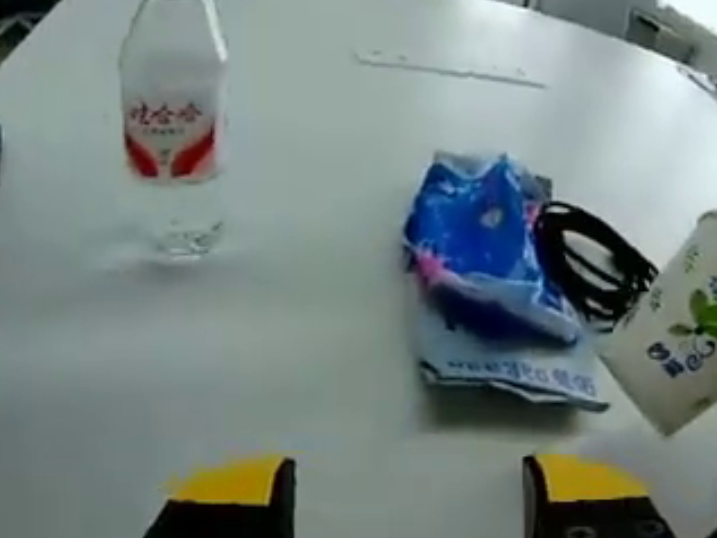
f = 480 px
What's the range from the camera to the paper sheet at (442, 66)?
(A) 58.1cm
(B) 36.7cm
(A)
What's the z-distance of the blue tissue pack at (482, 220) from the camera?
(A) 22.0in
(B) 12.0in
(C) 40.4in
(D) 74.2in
(B)
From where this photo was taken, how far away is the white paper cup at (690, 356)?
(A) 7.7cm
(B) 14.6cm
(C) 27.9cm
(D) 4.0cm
(B)
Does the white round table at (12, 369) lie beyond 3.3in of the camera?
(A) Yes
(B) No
(A)
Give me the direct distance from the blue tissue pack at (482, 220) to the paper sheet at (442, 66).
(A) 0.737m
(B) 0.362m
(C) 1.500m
(B)
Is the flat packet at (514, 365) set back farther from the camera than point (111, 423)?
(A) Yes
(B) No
(A)
